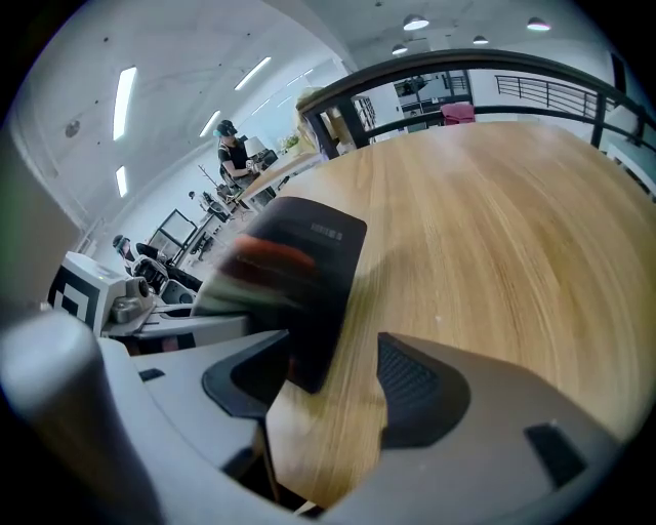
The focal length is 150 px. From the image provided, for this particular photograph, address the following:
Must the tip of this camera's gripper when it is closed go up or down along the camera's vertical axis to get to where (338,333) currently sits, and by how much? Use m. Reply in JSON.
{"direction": "down", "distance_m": 0.029}

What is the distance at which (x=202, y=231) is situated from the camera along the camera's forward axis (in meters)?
1.752

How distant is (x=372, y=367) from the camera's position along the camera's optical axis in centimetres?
11.9

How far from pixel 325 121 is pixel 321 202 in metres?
0.513

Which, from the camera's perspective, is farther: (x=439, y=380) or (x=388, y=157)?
(x=388, y=157)

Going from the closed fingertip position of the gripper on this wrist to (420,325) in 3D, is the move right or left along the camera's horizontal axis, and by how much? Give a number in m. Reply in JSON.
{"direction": "right", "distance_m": 0.087}

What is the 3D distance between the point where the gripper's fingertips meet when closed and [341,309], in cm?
5.3

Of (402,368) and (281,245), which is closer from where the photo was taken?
(402,368)

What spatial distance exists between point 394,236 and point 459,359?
0.168 m

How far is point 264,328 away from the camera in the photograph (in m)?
0.131

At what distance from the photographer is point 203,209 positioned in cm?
395.9

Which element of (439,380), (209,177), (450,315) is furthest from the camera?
(209,177)

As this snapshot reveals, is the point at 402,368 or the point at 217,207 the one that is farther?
the point at 217,207

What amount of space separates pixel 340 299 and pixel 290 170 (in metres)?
1.156

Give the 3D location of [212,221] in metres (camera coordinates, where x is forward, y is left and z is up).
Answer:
(1.952, 1.830, 0.523)

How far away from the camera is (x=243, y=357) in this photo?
0.170 ft

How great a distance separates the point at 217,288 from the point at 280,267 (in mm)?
65

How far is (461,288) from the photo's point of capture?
0.399 feet

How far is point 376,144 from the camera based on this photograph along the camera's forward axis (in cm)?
45.9

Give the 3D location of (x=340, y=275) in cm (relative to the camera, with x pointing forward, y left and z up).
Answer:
(16.3, -0.8, -2.0)

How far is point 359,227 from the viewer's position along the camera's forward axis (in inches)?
7.06

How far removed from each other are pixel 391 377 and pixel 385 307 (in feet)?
0.262

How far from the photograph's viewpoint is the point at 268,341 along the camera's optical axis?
0.230 ft

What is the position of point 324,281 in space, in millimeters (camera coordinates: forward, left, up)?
(157, 9, -26)

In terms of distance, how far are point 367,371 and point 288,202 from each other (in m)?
0.194

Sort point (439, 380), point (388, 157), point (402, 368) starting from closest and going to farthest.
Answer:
point (439, 380) < point (402, 368) < point (388, 157)

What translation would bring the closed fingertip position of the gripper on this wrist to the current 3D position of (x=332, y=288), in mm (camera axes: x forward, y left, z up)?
(52, -6, 19)
